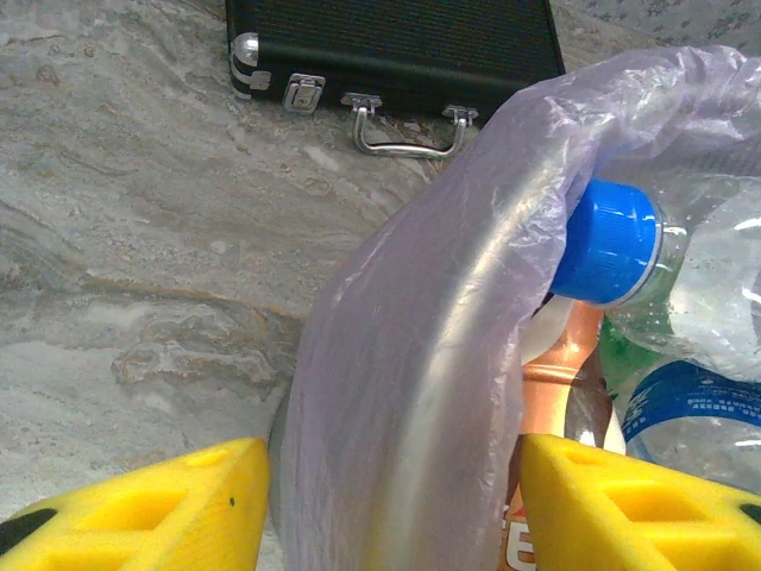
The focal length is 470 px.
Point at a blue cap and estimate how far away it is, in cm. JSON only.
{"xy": [611, 240], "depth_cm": 10.4}
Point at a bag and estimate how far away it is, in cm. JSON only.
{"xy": [402, 422], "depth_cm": 8.8}
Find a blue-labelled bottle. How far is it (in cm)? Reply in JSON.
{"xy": [672, 268], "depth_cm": 11.3}
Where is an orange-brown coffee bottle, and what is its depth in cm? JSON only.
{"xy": [568, 405], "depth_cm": 11.7}
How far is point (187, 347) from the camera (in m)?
0.319
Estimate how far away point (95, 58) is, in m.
0.339
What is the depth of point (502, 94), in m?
0.404
